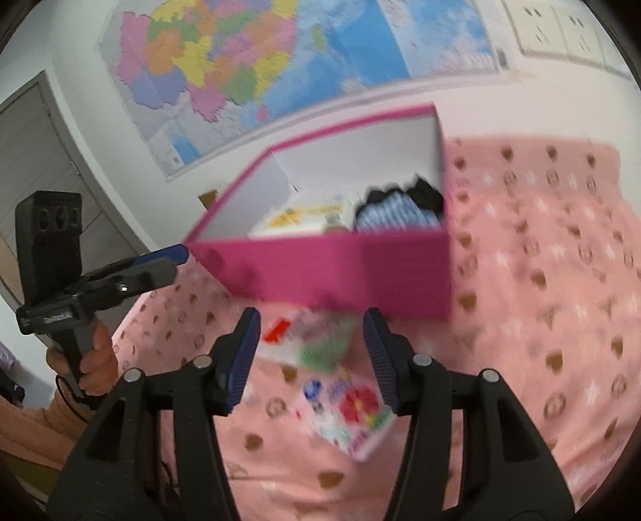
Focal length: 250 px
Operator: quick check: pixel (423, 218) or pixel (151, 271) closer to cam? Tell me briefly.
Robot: I'd say pixel (151, 271).
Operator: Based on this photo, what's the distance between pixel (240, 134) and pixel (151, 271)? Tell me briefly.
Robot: approx 422 millimetres
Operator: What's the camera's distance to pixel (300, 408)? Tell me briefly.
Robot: I'd estimate 155 millimetres.
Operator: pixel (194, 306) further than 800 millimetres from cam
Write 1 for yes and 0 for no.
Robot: 0
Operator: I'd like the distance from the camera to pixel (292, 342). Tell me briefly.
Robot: Close to 205 millimetres.
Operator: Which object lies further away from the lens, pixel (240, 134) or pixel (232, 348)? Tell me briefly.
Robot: Pixel (240, 134) is more distant.
